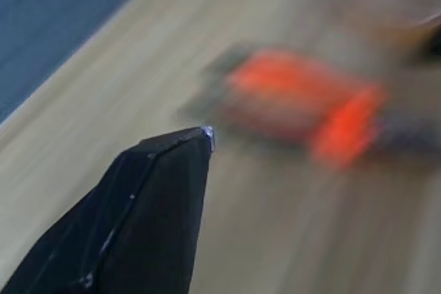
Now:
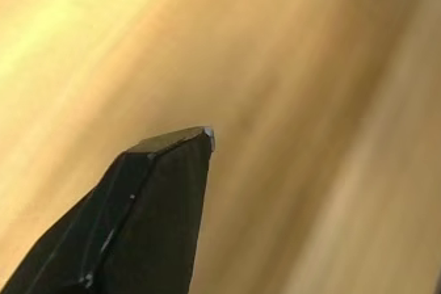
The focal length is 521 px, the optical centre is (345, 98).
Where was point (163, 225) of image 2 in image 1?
on the gripper
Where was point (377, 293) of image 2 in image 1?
out of view
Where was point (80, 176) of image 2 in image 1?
out of view
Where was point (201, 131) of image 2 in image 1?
on the gripper
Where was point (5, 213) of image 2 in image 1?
out of view
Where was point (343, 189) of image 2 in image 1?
out of view
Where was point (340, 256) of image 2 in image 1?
out of view
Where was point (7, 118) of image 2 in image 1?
out of view
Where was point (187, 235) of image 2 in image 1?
on the gripper
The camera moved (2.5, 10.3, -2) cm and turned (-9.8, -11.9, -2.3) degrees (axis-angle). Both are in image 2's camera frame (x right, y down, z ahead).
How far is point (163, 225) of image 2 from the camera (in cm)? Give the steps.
Match in image 1: it moves with the camera, so can't triangulate
Estimated depth ≈ 7.7 cm
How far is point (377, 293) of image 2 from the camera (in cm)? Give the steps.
Match in image 1: out of view, so can't triangulate
Estimated depth ≈ 20.7 cm
